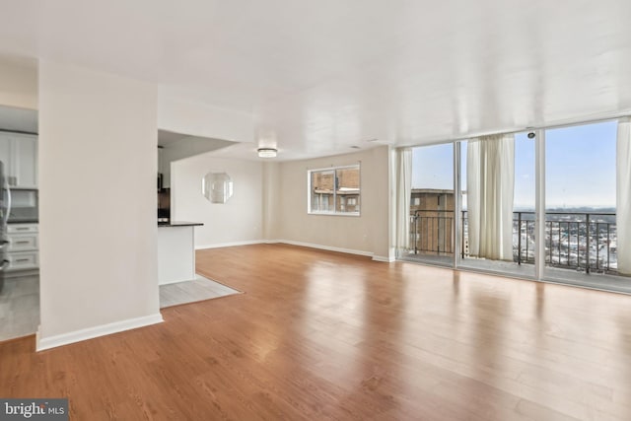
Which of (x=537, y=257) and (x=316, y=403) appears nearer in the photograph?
(x=316, y=403)

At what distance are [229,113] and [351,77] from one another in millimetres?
1803

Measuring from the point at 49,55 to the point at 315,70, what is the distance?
7.00 ft

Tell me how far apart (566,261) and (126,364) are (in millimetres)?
6603

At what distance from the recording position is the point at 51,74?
2650 millimetres

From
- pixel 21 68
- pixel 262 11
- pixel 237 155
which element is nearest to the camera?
pixel 262 11

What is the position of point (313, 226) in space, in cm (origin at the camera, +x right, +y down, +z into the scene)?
(-7, 43, 868)

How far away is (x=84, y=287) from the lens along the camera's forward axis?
2.80 meters

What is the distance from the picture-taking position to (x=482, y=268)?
5.74 meters

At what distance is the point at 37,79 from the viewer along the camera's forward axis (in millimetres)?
2781

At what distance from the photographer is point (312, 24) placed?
2070 millimetres

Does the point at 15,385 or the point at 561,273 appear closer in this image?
the point at 15,385

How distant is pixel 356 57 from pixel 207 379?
263cm

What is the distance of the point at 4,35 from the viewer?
2223 mm

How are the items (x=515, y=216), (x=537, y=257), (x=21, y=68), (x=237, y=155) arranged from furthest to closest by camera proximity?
(x=237, y=155)
(x=515, y=216)
(x=537, y=257)
(x=21, y=68)

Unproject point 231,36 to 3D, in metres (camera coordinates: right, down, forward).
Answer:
(-0.59, -1.21, 2.23)

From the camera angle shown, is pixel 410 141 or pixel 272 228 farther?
pixel 272 228

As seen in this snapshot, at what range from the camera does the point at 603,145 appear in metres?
4.51

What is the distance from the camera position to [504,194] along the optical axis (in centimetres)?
514

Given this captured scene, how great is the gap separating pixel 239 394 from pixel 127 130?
253 centimetres

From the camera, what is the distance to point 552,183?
4883 millimetres

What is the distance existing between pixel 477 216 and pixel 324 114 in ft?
10.6

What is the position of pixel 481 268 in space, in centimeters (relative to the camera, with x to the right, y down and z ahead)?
(298, 104, 573)
